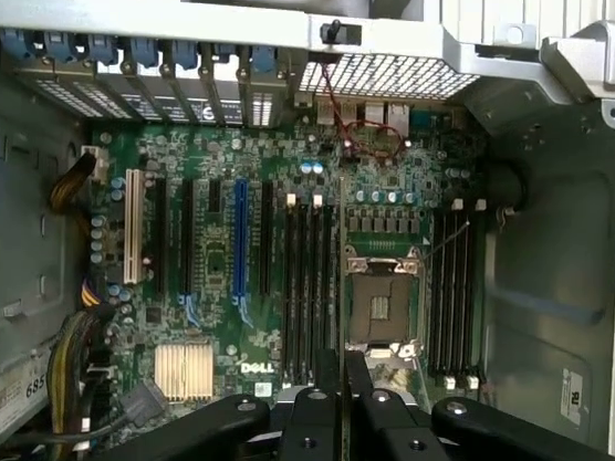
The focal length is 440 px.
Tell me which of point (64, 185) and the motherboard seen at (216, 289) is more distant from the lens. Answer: The motherboard seen at (216, 289)
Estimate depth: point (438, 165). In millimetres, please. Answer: 366 millimetres
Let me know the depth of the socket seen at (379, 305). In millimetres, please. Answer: 360 millimetres
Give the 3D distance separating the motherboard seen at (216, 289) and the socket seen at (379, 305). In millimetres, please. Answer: 134 millimetres
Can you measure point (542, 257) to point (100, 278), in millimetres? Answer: 325 millimetres
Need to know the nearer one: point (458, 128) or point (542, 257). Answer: Point (542, 257)
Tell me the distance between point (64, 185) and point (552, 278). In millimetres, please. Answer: 321 millimetres
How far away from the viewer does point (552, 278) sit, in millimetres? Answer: 291 millimetres
